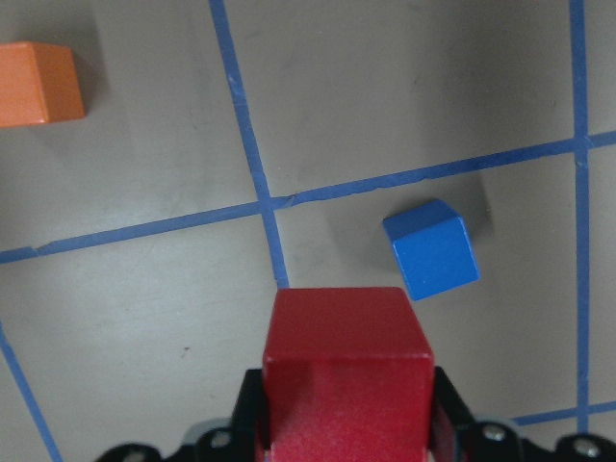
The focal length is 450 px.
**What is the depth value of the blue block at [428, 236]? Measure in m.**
0.297 m

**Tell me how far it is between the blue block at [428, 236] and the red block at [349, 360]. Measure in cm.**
18.3 cm

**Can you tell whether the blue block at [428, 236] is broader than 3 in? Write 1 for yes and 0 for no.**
0

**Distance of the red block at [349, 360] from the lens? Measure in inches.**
5.1 in

